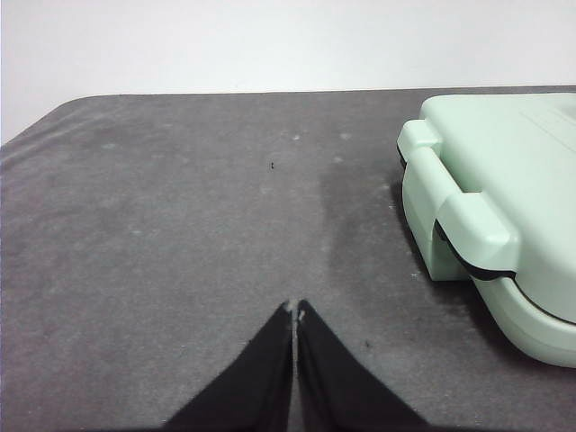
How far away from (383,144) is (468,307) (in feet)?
0.88

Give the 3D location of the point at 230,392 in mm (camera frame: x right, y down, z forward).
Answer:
(-12, 33, 75)

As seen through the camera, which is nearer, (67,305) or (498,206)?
(498,206)

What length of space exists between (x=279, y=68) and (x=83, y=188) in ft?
1.23

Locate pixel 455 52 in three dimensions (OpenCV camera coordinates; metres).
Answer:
(0.258, -0.262, 0.658)

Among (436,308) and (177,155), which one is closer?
(436,308)

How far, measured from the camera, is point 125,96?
680mm

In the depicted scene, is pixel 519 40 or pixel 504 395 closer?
pixel 504 395

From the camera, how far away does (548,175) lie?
0.799 ft

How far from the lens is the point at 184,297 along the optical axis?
0.941 feet

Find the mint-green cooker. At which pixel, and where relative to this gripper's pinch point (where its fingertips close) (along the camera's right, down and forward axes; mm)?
(504, 225), offset (109, -25, 92)

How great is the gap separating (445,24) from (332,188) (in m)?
0.40

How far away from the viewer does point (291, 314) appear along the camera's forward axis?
0.11 metres

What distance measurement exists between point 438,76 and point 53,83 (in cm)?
63.0

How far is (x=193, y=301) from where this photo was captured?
11.15 inches

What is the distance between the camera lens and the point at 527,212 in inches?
8.42

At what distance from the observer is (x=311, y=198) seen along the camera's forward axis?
396 millimetres

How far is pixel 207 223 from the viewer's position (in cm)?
36.2
